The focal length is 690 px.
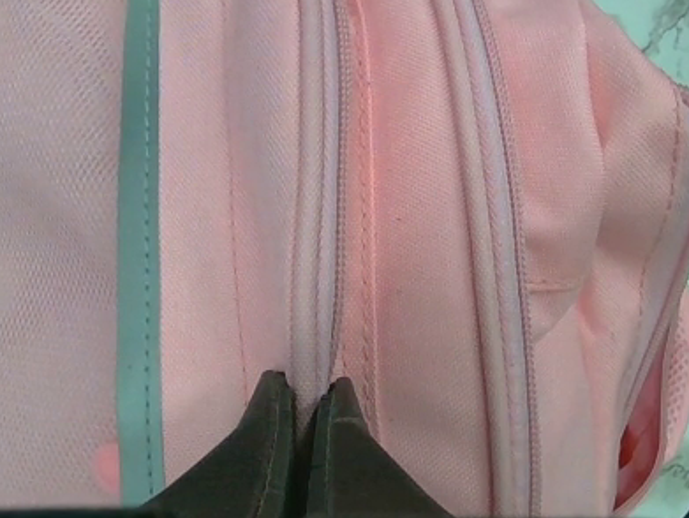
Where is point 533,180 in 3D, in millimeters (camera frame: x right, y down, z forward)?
(43, -18, 159)

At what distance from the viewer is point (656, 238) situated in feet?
0.565

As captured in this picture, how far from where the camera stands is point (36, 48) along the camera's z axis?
17.2 cm

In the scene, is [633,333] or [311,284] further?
[633,333]

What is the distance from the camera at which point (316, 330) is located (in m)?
0.140

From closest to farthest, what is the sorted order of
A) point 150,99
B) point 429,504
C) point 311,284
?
point 429,504, point 311,284, point 150,99

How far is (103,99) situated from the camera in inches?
6.57

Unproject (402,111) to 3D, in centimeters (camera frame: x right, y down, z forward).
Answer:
(1.3, -3.3, 15.6)

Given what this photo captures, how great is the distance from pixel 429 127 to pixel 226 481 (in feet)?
0.312

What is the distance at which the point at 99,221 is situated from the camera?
0.537ft

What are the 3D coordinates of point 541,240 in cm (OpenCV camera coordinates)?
(4.5, -0.4, 15.9)

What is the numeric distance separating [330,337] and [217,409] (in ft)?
0.102

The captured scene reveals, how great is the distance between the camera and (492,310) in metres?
0.148

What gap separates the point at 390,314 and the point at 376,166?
33mm

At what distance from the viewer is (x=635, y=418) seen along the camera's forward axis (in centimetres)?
18.7

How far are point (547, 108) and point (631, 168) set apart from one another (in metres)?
0.025

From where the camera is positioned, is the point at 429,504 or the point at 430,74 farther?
the point at 430,74

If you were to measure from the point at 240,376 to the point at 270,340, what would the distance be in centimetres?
1.2

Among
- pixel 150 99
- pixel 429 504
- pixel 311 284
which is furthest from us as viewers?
pixel 150 99

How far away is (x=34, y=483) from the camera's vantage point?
0.163 metres

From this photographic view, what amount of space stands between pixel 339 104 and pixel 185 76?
0.040m

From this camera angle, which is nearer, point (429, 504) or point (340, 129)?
point (429, 504)

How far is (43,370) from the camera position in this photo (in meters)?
0.165
